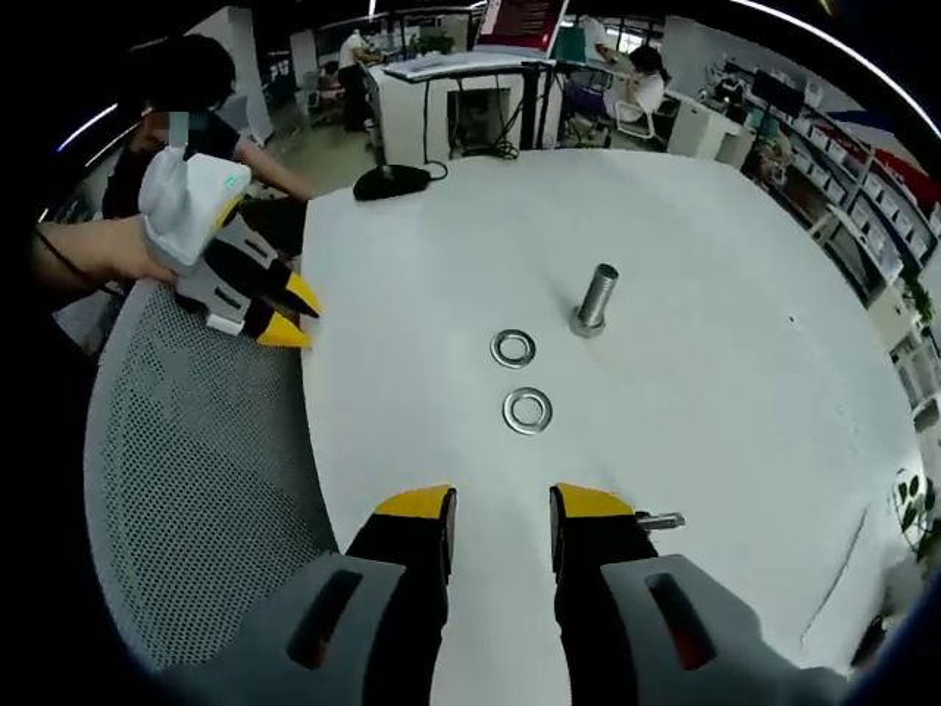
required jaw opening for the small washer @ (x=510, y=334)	4 cm
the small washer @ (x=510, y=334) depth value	26 cm
